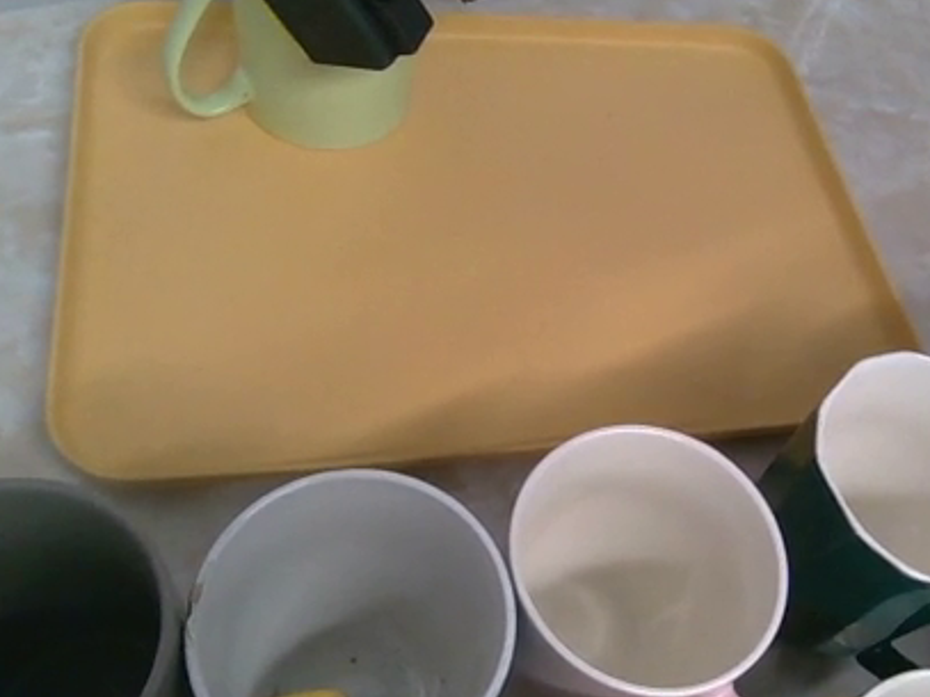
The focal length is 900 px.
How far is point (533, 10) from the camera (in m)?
0.525
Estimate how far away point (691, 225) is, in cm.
46.0
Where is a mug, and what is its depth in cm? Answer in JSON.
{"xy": [323, 94], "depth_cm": 40.8}
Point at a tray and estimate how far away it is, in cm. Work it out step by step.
Pixel: (544, 245)
Edges: (62, 236), (882, 272)
Apparent size = sqrt((882 - 62)^2 + (272 - 236)^2) = 821 px
Physical size: about 38.3 cm
Depth = focal length * physical size / apparent size = 900 * 38.3 / 821 = 42.0 cm
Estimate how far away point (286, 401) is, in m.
0.365
